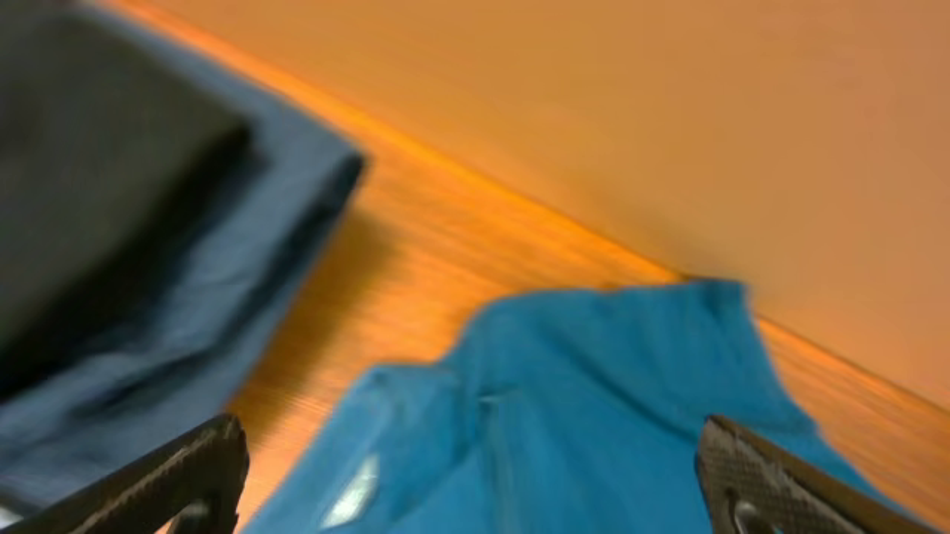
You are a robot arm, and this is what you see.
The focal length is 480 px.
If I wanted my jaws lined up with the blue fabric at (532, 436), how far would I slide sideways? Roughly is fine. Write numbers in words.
Right by forty-two millimetres
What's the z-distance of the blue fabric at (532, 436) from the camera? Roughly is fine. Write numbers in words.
Three hundred forty-nine millimetres
